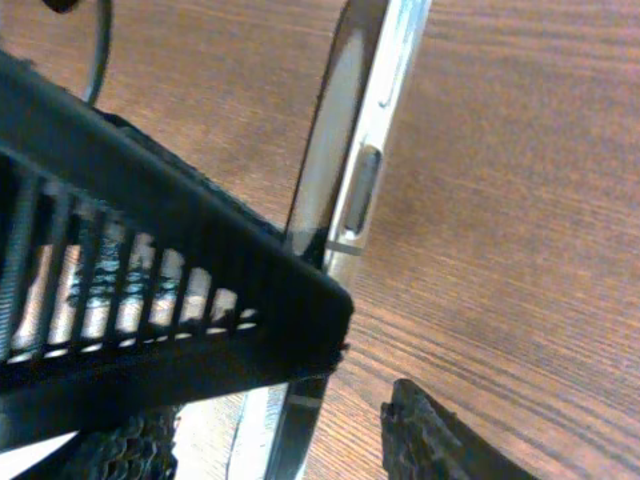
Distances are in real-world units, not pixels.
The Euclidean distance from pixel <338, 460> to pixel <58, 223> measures 17.4 centimeters.
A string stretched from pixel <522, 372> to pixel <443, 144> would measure 10.6 centimeters.
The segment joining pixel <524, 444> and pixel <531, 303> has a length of 5.5 centimeters.
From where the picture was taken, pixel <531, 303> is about 18.4 centimeters away.
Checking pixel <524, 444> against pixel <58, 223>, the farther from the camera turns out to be pixel <524, 444>.
